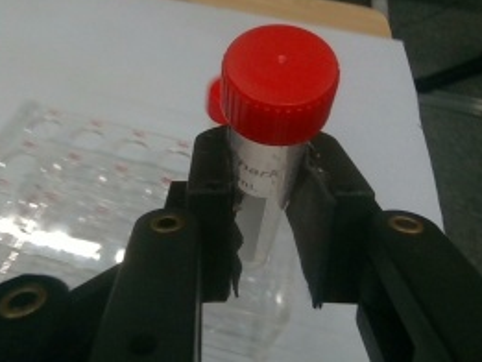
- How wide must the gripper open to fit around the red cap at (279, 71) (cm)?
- About 1.7 cm.
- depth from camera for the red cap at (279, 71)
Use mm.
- About 61 mm.
